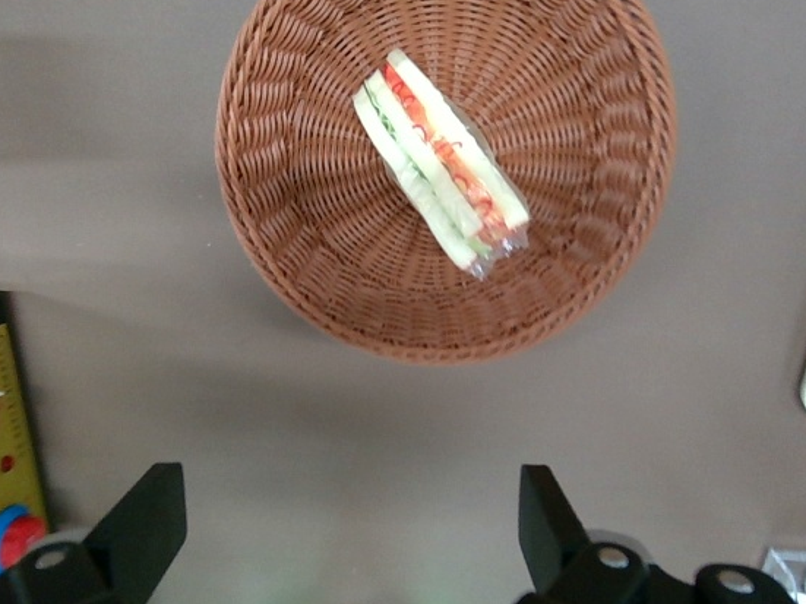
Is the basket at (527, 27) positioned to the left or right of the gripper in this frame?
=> Pretty sure it's right.
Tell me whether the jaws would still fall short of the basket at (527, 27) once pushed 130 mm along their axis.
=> Yes
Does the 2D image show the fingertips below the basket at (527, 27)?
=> Yes.
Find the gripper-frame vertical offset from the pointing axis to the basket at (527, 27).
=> Move 188 mm up.
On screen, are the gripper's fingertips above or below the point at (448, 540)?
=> In the photo, the gripper's fingertips are above the point at (448, 540).
